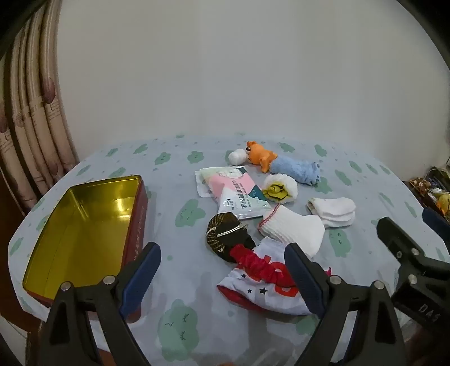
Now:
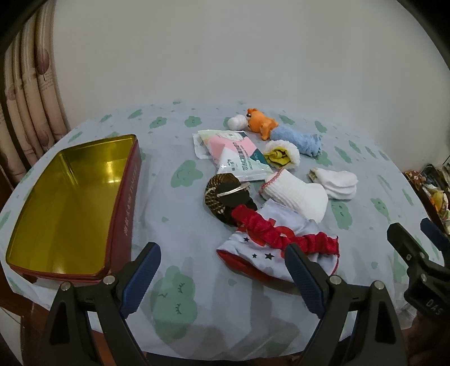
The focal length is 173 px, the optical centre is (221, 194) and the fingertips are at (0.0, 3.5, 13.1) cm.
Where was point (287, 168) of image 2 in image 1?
[284, 202]
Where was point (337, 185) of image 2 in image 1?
[334, 214]
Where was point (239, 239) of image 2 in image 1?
[237, 276]
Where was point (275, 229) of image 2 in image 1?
[269, 266]
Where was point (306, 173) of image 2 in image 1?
[305, 204]
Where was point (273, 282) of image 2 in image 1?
[266, 313]
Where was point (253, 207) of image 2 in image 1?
[251, 245]
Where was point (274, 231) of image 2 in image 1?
[268, 268]
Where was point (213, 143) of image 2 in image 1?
[213, 183]
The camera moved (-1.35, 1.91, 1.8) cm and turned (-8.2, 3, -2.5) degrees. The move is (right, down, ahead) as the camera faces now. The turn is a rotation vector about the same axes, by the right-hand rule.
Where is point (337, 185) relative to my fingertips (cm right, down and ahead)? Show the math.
In image 1: (334, 214)
Lens distortion: too large to triangulate
Depth by eye: about 22.2 cm
Right of the camera: about 17.8 cm
Down from the camera: about -1.3 cm
From the fingertips = (right, down, depth) - fingertips = (17.8, -1.3, 22.2) - (0.0, 3.5, 13.1) = (17.8, -4.8, 9.1) cm
Between the fingers? no
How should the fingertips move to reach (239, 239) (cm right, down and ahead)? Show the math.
In image 1: (237, 276)
Lens distortion: small
With the camera's turn undone = (237, 276) rotated by (8.2, -3, 2.5) degrees = (224, 248)
Parallax in x = 224 - 239 = -15 px
Pixels from centre = 224 - 221 = 3 px
Depth = (focal length * move right - pixels from centre * move ahead) / parallax = (173 * (-1.35) - 3 * 1.8) / (-15) = (-233.55 - 5.4) / (-15) = -238.95 / (-15) = 15.9 cm
Right of the camera: about 1.7 cm
Down from the camera: about 4.3 cm
From the fingertips = (right, down, depth) - fingertips = (1.7, 4.3, 15.9) - (0.0, 3.5, 13.1) = (1.7, 0.8, 2.8) cm
Between the fingers? no
